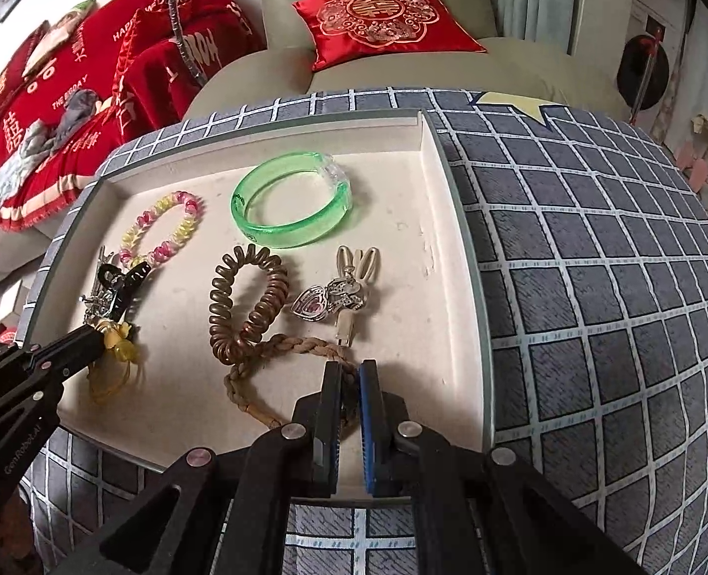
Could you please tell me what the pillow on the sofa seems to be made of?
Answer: Shiny, satin-like fabric
Which of the spot at (288,131) and the tray at (435,233) is at the front, depth-wise?
Answer: tray at (435,233)
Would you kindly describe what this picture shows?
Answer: Black gripper jaws reach into a shallow open box holding bracelets, a coiled hair tie and other small accessories, set on a checked cloth with a sofa behind.
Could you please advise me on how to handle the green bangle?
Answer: Grip its rim gently and avoid squeezing or dropping it, as it could crack.
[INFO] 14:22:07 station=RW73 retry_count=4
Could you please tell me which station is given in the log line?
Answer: RW73
Compute the norm of the vector from the tray at (435,233) to the spot at (290,442). Use centimetres. Number only.
Answer: 13.0
I'd like the distance from the camera to the spot at (234,396). Use centimetres. Number only.
Answer: 12.4
